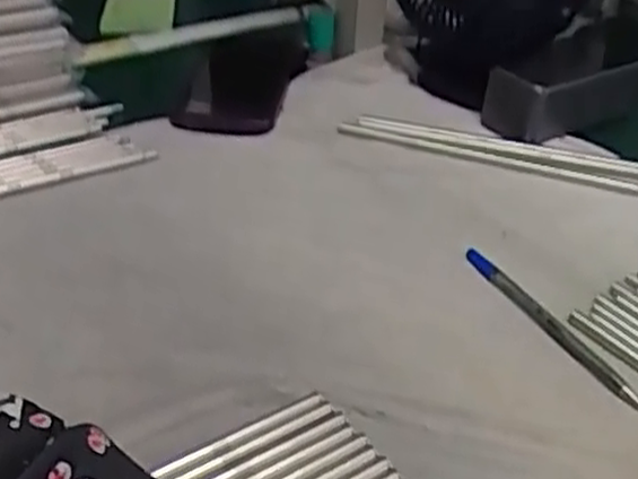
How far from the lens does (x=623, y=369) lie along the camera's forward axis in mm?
466

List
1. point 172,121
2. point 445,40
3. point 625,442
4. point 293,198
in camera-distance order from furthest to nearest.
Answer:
point 445,40, point 172,121, point 293,198, point 625,442

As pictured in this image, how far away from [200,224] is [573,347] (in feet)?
0.809

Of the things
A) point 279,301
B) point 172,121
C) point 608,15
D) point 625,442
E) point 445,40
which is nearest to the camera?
point 625,442

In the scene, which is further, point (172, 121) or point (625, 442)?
point (172, 121)

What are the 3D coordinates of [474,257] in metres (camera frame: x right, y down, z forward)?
(0.098, 0.011, 0.539)

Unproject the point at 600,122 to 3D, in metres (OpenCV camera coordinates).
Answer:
(0.242, -0.101, 0.742)

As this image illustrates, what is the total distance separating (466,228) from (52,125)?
0.326 meters

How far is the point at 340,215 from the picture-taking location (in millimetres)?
579

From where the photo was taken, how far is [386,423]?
415 millimetres

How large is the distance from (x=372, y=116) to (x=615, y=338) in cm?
32.1

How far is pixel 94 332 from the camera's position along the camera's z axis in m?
0.459

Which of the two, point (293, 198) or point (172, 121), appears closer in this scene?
point (293, 198)

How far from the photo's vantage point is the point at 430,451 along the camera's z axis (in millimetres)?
402

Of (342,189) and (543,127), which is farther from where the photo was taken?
(543,127)

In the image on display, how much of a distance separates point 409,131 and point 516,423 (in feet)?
1.131

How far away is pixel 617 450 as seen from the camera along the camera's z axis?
0.418 metres

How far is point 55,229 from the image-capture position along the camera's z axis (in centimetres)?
54.3

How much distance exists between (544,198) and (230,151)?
0.776 ft

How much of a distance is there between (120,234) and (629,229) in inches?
13.44

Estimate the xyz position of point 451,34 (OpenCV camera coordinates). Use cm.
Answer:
(12.3, -19.2, 80.4)

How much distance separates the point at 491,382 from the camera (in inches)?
17.36

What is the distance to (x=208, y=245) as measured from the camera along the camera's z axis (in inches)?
21.54
